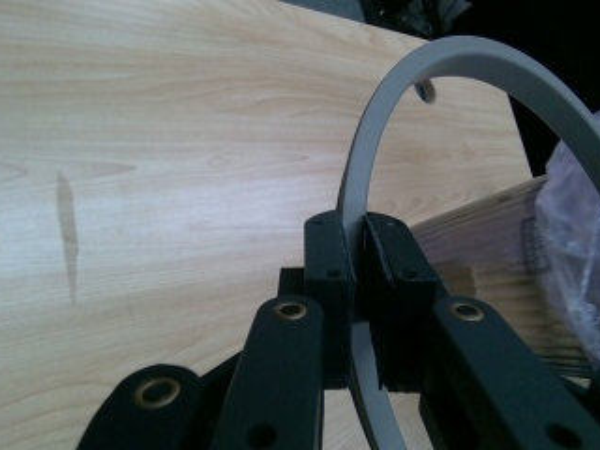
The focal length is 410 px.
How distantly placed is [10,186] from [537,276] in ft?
1.30

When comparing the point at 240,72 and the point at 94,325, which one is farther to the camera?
the point at 240,72

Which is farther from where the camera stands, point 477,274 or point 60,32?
point 477,274

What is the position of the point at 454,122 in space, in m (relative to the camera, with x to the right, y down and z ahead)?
(0.236, -0.156, 0.609)

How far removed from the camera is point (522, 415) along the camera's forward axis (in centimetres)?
4.9

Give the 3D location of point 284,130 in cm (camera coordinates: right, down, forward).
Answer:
(-1.6, -9.8, 42.5)

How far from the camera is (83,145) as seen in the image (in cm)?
31.4

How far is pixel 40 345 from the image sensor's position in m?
0.27

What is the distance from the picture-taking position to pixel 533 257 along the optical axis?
0.32m

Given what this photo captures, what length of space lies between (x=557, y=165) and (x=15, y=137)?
1.249 ft

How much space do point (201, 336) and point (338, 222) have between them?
0.26 meters

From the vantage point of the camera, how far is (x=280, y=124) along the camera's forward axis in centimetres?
42.3

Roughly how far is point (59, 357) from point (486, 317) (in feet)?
0.95

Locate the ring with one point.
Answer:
(518, 89)

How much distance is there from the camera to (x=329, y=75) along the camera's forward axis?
481 mm

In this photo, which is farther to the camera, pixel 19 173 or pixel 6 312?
pixel 19 173

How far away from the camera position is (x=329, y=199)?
436 millimetres

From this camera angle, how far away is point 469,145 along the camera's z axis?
0.62 meters
